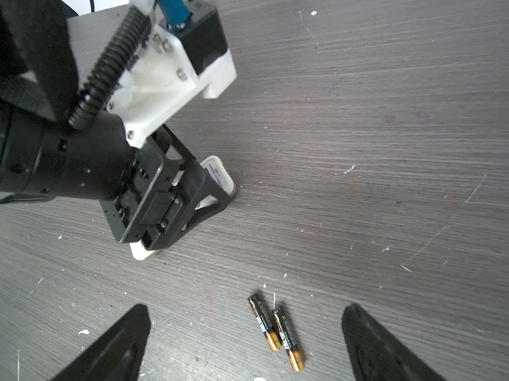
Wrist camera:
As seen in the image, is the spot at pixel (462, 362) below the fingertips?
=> yes
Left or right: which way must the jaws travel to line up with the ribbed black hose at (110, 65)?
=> left
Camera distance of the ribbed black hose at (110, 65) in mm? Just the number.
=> 99
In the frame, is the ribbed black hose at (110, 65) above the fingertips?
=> yes
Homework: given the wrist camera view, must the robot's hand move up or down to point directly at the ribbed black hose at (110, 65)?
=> up
